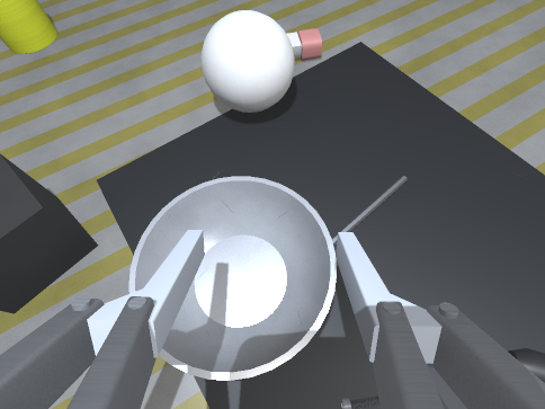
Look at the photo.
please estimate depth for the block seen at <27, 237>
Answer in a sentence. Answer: The z-distance from the camera to the block seen at <27, 237> is 16.2 centimeters.
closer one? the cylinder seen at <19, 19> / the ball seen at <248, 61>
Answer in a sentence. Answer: Weighing the cylinder seen at <19, 19> against the ball seen at <248, 61> for camera distance, the nearer is the ball.
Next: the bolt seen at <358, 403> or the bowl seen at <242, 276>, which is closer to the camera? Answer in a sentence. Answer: In the depth comparison of the bolt seen at <358, 403> and the bowl seen at <242, 276>, the closer one is the bolt.
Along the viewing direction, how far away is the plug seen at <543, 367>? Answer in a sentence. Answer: The plug seen at <543, 367> lies at roughly 14.2 centimeters from the camera.
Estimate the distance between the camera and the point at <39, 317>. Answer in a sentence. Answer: The depth of the point at <39, 317> is 18.4 centimeters.
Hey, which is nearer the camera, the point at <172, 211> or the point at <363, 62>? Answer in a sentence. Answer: Weighing the point at <172, 211> against the point at <363, 62> for camera distance, the nearer is the point at <172, 211>.
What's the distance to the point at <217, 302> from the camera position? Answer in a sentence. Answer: Relative to the camera, the point at <217, 302> sits at a depth of 17.8 centimeters.
